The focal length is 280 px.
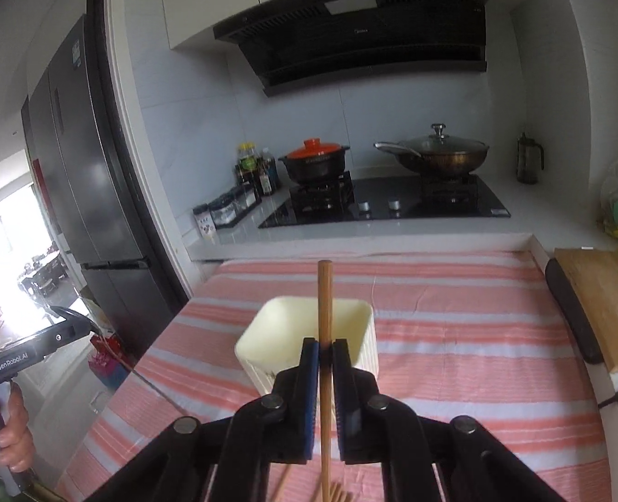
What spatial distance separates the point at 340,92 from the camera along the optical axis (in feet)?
3.416

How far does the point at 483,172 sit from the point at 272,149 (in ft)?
3.095

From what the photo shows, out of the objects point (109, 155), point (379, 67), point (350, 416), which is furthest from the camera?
point (379, 67)

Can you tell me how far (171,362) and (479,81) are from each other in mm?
1356

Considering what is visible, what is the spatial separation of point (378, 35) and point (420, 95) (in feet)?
1.022

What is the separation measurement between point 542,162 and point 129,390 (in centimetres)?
140.3

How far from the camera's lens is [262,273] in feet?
2.440

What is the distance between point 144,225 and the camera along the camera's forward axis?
2.715ft

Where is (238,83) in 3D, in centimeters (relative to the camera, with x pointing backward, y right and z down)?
(-112.9, -33.8, -79.0)

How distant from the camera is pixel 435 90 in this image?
909 mm

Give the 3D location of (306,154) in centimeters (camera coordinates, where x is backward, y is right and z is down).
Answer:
(-88.3, -1.1, -31.4)

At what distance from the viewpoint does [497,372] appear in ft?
1.056

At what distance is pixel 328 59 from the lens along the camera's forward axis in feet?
2.867

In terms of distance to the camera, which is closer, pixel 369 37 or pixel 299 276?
pixel 299 276

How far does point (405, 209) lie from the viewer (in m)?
0.775

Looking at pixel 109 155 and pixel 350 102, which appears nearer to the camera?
pixel 109 155

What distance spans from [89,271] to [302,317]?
56.76 inches

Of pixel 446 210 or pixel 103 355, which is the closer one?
pixel 446 210

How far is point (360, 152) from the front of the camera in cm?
114.6

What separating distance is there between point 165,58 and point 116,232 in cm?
68.9

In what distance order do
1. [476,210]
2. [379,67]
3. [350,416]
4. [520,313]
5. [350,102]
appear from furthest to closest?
[350,102], [379,67], [476,210], [520,313], [350,416]

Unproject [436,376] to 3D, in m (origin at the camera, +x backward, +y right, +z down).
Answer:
(-0.354, 0.187, 0.182)

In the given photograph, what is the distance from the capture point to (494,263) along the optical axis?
0.547 meters
